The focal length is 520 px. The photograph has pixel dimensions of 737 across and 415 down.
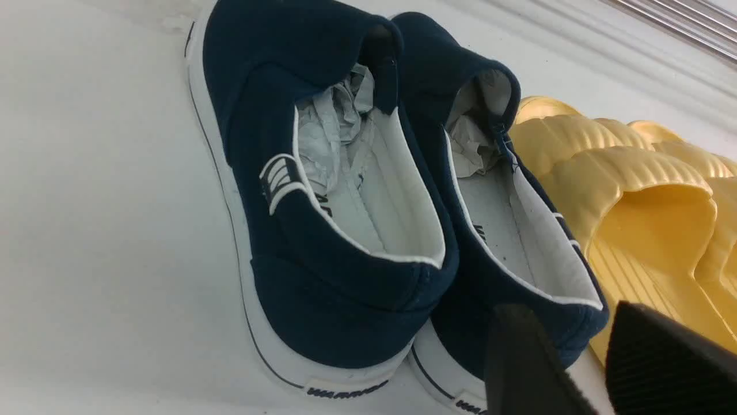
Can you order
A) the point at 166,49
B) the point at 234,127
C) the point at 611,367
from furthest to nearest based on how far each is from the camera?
the point at 166,49
the point at 234,127
the point at 611,367

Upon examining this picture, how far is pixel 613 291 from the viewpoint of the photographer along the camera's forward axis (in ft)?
0.917

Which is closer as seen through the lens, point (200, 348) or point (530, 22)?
point (200, 348)

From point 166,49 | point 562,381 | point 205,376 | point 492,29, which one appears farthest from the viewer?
point 492,29

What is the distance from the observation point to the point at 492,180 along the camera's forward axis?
0.272 m

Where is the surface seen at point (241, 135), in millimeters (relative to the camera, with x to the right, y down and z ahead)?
(-54, -32, 215)

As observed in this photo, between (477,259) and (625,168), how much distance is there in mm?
134

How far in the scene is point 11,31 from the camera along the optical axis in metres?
0.263

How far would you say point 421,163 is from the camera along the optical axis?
21.6cm

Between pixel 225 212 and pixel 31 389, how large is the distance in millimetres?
102

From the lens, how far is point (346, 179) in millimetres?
245

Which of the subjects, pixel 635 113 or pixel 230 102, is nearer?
pixel 230 102

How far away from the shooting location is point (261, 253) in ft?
0.610

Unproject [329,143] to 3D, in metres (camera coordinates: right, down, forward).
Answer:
(-0.019, -0.032, 0.238)

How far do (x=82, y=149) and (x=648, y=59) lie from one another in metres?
0.577

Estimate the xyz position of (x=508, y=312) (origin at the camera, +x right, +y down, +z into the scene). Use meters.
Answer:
(0.029, 0.021, 0.109)

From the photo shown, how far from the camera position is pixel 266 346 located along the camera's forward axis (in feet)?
0.671

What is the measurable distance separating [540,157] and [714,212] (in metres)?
0.102

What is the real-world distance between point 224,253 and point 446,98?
0.392 feet

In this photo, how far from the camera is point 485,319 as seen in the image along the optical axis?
19.0 cm

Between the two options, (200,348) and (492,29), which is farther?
(492,29)

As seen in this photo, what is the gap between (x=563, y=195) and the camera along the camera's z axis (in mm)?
286

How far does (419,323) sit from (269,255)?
0.187ft
